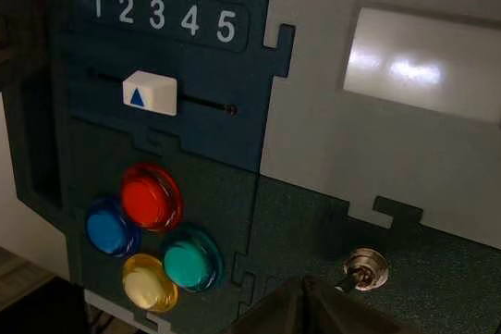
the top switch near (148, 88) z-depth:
143 millimetres.
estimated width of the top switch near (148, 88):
19 millimetres.
